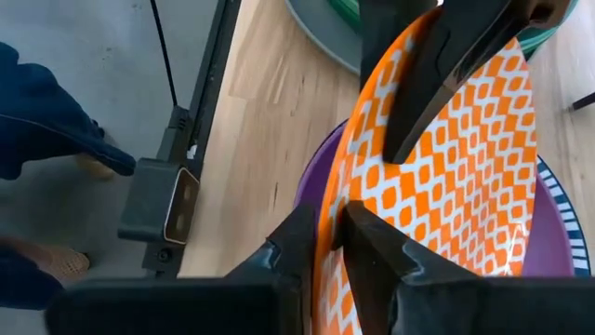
Operator: How far away from the viewer does pixel (165,256) sit?
Robot: 20.0 centimetres.
Operator: how much behind pixel (122,221) is pixel (33,215)
Robot: 70.4 centimetres.
Operator: Pixel (336,98) and pixel (39,185): how much farther off is the second one?
Robot: 63.2 centimetres.
Operator: How far from the camera would you say pixel (571,111) is?
Robot: 27.9 centimetres.
Operator: Can you estimate how far pixel (336,98) is from pixel (571,111)?
Robot: 22.5 centimetres.
Operator: What depth does the camera see pixel (249,42) at?
Robot: 26.0 centimetres.
